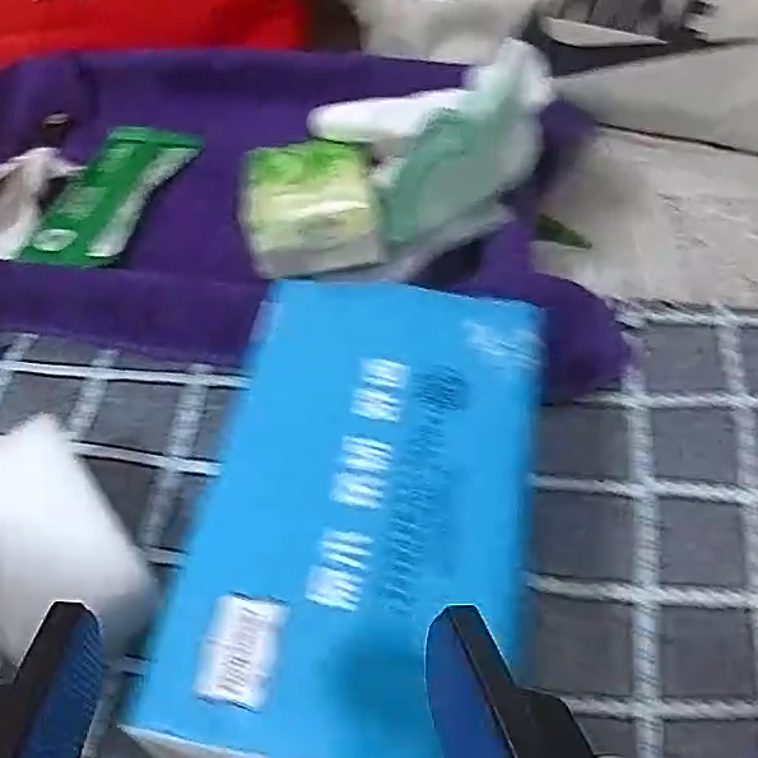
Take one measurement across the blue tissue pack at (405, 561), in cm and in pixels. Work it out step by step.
Real size ≈ 8.8 cm
Edges: (205, 492), (522, 601)
Apparent size = √((522 - 205)² + (601 - 492)²) = 335 px
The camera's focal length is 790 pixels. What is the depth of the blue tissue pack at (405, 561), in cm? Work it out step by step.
Distance from the camera = focal length · real size / apparent size = 790 · 8.8 / 335 = 20.8 cm
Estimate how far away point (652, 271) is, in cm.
32.0
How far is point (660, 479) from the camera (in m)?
0.25
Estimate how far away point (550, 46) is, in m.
0.36
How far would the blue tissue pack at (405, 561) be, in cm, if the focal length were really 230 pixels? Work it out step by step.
Distance from the camera = focal length · real size / apparent size = 230 · 8.8 / 335 = 6.0 cm
